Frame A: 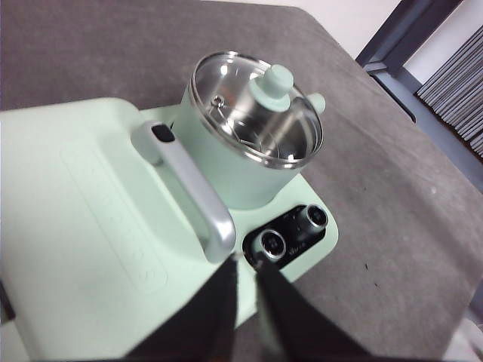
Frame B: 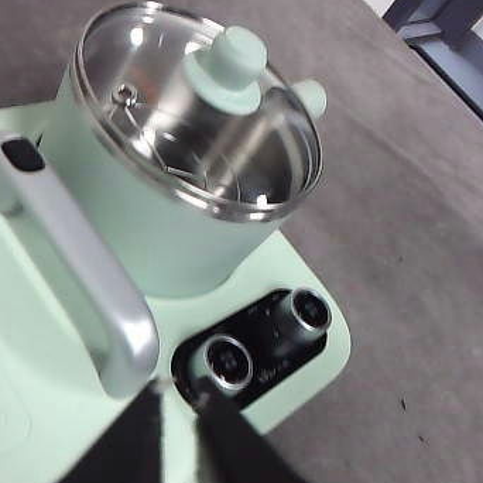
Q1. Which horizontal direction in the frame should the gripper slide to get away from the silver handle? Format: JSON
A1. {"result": "right"}

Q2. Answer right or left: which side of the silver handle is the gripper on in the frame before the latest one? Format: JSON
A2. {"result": "right"}

